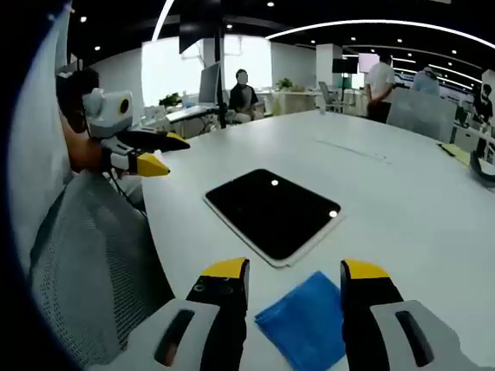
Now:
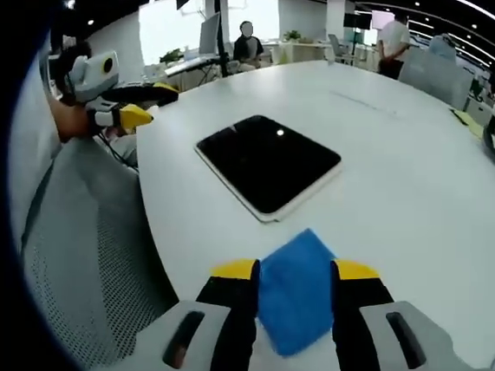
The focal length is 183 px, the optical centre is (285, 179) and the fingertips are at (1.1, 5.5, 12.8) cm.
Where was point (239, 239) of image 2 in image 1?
[255, 283]
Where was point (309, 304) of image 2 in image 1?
[323, 334]
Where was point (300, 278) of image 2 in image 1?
[315, 312]
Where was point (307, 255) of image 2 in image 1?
[318, 293]
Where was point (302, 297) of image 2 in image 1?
[317, 329]
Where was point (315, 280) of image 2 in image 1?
[328, 313]
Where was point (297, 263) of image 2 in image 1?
[310, 301]
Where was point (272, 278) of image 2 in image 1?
[288, 315]
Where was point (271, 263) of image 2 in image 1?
[286, 303]
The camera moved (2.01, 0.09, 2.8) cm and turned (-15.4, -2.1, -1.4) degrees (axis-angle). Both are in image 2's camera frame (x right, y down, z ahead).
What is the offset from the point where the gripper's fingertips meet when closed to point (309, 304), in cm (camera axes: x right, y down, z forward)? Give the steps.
In image 1: (323, 334)
Lens distortion: too large to triangulate
Depth ≈ 13.5 cm
Right of the camera ≈ 2.1 cm
Down from the camera ≈ 11.3 cm
Offset = (right, down, depth) − fingertips = (2.1, 11.3, 13.5) − (1.1, 5.5, 12.8) = (1.0, 5.8, 0.7) cm
Between the fingers? no
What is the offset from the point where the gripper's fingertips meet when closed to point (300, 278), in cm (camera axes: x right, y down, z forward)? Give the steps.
In image 1: (315, 312)
Lens distortion: too large to triangulate
Depth ≈ 14.9 cm
Right of the camera ≈ 1.4 cm
Down from the camera ≈ 9.0 cm
Offset = (right, down, depth) − fingertips = (1.4, 9.0, 14.9) − (1.1, 5.5, 12.8) = (0.3, 3.5, 2.1) cm
Between the fingers? no
